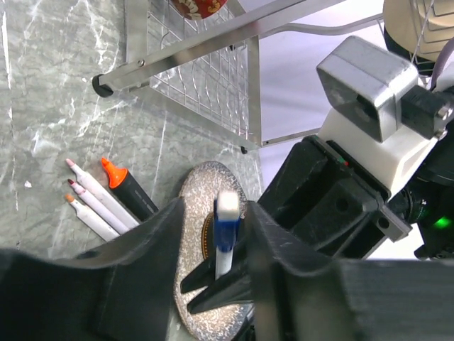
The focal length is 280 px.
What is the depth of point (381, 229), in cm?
14.6
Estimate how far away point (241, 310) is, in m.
0.469
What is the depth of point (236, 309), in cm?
46.1
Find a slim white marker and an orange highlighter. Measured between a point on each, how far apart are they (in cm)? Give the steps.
Slim white marker: at (86, 179), depth ≈ 25.2 cm
Orange highlighter: at (123, 185), depth ≈ 28.3 cm
Offset across the image ≈ 2.4 cm
Depth offset = 28.3 - 25.2 = 3.1 cm
Total distance = sqrt(offset across the image^2 + depth offset^2) = sqrt(2.4^2 + 3.1^2) = 3.9 cm
